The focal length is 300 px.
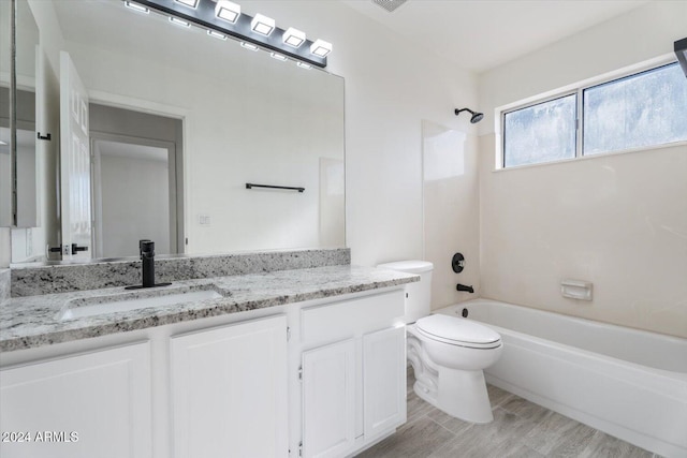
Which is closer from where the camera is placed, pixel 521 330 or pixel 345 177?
pixel 345 177

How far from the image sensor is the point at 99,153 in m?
1.32

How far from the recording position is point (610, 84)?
7.67 ft

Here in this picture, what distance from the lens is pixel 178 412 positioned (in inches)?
37.1

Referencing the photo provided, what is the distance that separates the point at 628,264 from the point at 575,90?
1.45m

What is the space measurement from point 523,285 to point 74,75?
331 centimetres

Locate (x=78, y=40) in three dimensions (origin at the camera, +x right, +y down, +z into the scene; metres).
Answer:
(-1.13, -0.80, 1.29)

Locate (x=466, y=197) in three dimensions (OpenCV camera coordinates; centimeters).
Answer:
(118, -30, 291)

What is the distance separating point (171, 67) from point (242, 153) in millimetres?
507

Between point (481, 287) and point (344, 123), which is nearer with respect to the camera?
point (344, 123)

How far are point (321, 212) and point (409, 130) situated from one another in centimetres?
106

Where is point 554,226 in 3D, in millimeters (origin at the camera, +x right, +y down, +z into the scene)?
(1764, -18, 2529)

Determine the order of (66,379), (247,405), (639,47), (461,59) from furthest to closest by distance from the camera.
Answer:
(461,59) > (639,47) > (247,405) > (66,379)

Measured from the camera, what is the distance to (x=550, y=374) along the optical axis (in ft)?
6.07

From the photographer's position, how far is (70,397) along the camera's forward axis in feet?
2.60

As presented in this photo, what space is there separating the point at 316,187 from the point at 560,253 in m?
2.10

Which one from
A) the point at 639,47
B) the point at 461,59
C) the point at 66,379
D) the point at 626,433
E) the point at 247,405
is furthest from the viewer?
the point at 461,59

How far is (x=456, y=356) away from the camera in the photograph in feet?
5.72

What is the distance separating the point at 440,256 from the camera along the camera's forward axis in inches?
105

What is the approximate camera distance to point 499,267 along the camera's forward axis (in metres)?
2.90

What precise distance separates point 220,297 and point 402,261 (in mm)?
1510

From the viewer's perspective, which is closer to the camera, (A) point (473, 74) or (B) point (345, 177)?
(B) point (345, 177)

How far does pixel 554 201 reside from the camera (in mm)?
2529
